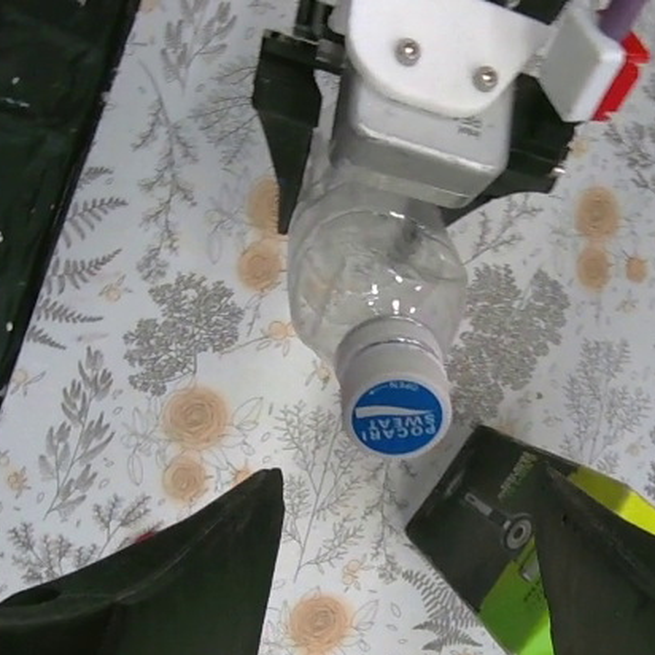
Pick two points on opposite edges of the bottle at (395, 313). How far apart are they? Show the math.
Real size: about 5.7 cm
Edges: (291, 309), (461, 316)
Size in pixels = sqrt((461 - 291)^2 + (316 - 309)^2) = 170 px
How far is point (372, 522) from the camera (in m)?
0.450
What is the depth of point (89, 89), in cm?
36.8
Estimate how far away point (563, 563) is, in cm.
11.4
